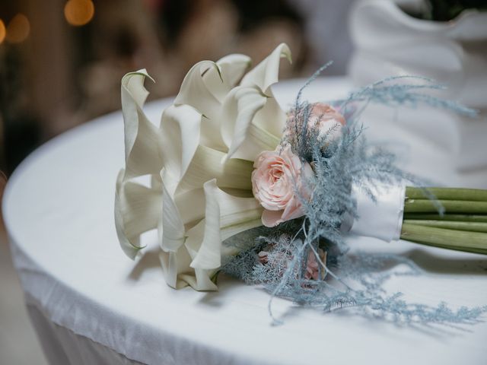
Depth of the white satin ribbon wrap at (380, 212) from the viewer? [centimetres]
About 69.6 centimetres.
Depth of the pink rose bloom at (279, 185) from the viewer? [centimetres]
About 64.9 centimetres.
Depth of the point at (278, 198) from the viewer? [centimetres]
About 64.5 centimetres.
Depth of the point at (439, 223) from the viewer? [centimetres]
About 70.0 centimetres.
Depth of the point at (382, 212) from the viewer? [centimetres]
About 69.6 centimetres.
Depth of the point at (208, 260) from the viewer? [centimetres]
About 62.8 centimetres.
